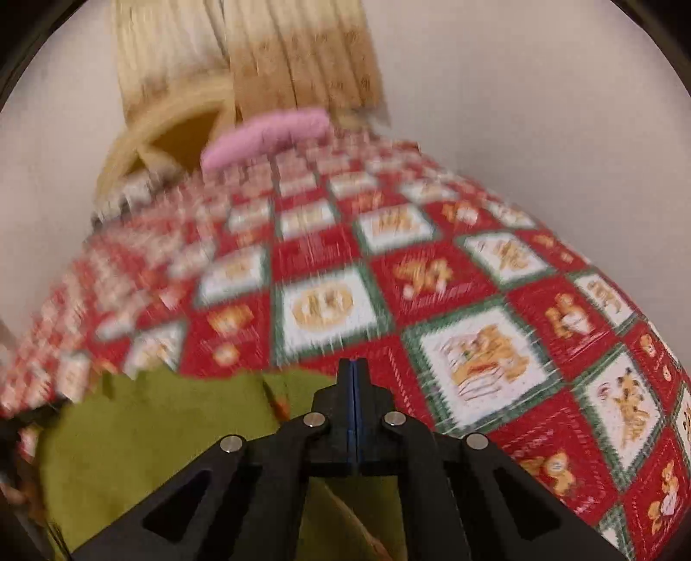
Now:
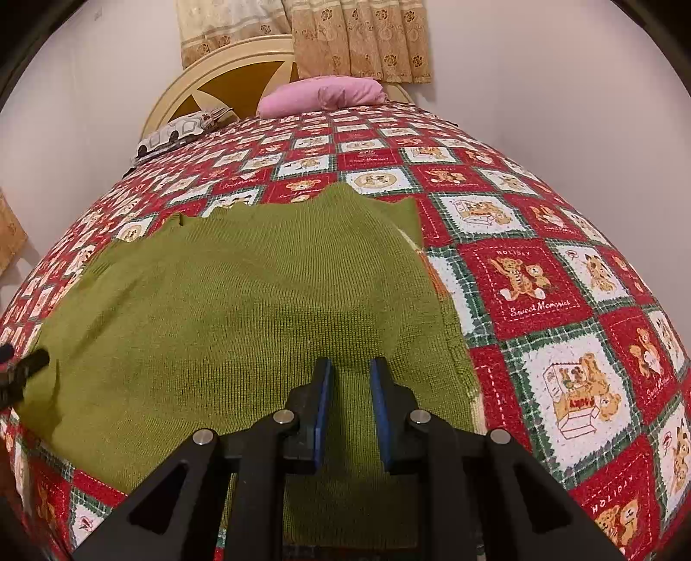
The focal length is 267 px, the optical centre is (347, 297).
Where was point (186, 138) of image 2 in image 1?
[134, 205]
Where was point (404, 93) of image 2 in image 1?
[355, 118]
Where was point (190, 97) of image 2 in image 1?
[136, 154]
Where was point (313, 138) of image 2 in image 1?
[251, 207]
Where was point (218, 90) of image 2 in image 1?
[163, 141]
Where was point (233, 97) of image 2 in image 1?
[179, 146]
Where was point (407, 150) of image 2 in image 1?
[364, 223]
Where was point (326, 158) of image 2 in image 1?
[260, 257]
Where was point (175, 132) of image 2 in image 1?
[124, 202]
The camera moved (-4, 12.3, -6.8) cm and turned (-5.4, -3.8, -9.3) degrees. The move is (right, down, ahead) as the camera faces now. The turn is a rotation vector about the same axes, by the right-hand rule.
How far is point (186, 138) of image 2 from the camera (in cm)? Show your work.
In image 1: (134, 205)
Lens distortion: too large to triangulate
Depth: about 96.3 cm
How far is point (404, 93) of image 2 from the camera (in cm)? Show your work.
In image 1: (355, 118)
Lens distortion: too large to triangulate
Depth: about 117.8 cm
